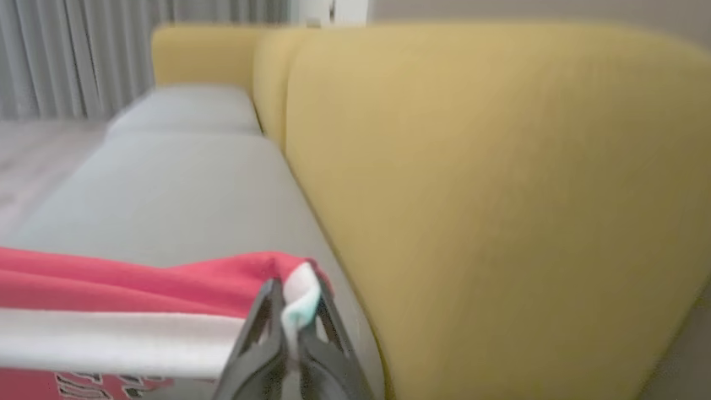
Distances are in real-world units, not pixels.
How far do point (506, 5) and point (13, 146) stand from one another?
2.597 metres

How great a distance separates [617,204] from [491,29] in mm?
237

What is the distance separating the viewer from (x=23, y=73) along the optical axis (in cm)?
278.1

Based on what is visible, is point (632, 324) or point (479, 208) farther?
point (632, 324)

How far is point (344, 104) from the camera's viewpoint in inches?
30.03

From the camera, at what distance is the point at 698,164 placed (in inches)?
16.03

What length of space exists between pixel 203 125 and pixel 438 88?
1.137 metres

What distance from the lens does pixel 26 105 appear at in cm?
284.2

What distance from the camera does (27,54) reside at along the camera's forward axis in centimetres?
275.7

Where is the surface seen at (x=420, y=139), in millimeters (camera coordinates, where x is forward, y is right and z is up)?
(484, 69, 64)

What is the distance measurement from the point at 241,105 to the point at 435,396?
1.690 metres

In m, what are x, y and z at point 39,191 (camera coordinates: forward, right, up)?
(1.625, -1.352, 0.052)

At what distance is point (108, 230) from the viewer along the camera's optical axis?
59.6 cm

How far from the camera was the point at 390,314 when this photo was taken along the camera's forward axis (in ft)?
1.696

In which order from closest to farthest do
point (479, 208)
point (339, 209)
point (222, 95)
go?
1. point (479, 208)
2. point (339, 209)
3. point (222, 95)

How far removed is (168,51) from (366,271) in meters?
2.376

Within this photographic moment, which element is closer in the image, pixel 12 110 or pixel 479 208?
pixel 479 208

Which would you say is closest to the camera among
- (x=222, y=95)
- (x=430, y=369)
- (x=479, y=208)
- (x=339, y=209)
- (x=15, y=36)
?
(x=479, y=208)

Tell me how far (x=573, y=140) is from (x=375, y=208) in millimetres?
264

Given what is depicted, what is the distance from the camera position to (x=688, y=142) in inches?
15.73

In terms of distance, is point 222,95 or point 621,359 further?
point 222,95

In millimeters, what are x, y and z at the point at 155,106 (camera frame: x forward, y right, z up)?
(1658, -808, 384)

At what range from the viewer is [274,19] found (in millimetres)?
3236
